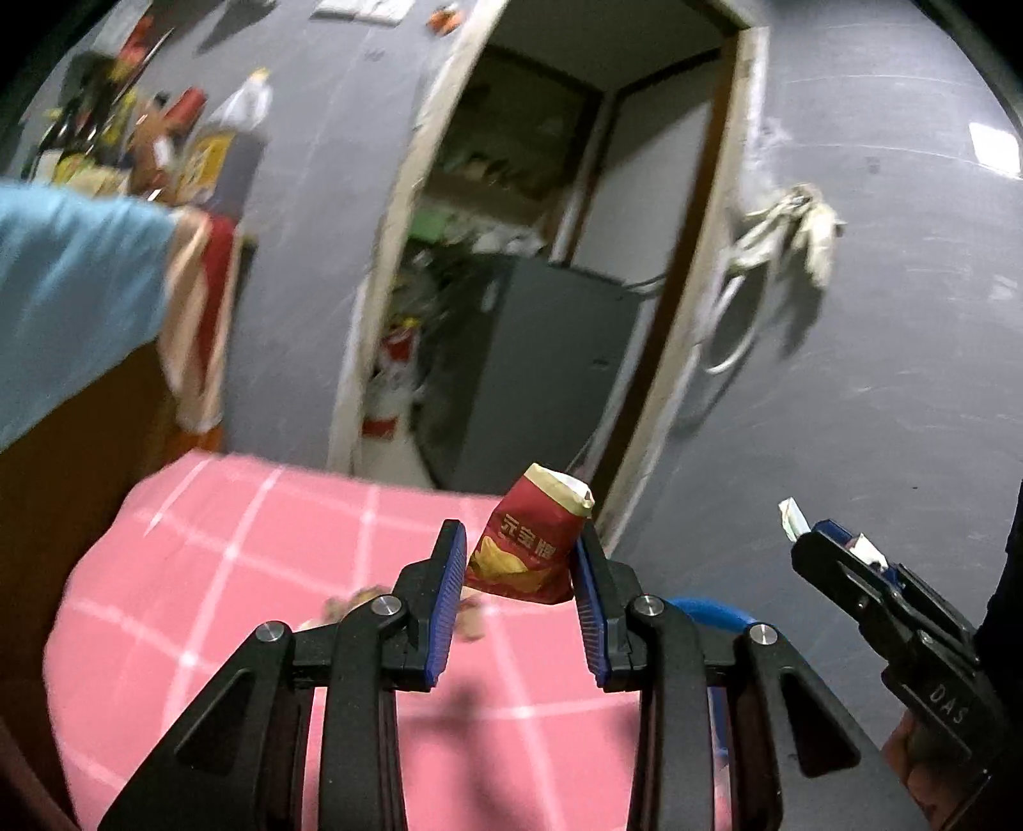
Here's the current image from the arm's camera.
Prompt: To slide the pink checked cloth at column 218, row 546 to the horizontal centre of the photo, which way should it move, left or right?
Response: Right

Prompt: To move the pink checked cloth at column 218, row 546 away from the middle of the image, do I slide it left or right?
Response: Left

